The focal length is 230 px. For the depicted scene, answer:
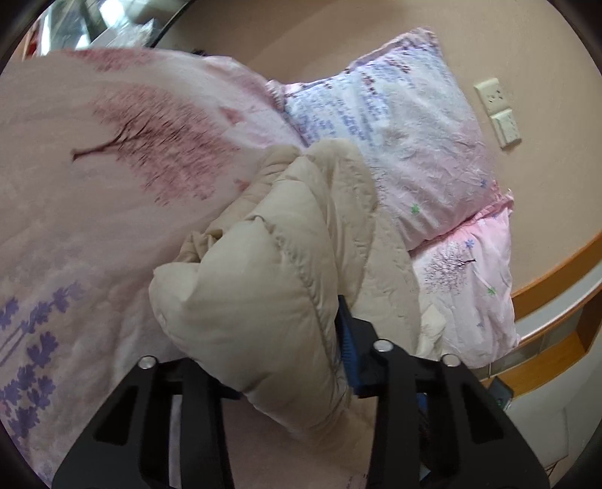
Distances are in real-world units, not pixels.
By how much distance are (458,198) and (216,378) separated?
50.4cm

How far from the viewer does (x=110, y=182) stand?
3.51 inches

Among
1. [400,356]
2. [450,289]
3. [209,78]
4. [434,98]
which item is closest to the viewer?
[400,356]

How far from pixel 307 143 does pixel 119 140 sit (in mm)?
329

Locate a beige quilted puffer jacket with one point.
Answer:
(263, 271)

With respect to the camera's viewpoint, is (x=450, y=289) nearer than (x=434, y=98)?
No

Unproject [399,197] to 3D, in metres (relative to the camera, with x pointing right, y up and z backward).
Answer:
(0.179, 0.085, -0.384)

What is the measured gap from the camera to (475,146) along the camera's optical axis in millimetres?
341

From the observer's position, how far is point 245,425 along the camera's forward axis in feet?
0.314

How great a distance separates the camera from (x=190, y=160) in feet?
0.472

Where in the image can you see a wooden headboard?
(557, 271)

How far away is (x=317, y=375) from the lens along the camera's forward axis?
0.290 ft

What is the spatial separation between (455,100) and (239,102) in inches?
15.84

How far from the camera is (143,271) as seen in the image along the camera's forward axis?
0.299 ft

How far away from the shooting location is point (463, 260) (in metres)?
0.435

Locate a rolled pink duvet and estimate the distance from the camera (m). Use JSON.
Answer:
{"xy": [113, 169], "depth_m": 0.092}

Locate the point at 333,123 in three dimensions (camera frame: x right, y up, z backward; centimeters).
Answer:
(5.8, 20.2, -34.8)

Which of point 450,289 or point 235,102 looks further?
point 450,289

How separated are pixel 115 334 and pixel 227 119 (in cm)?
21.3

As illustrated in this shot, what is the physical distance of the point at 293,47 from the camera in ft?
1.311
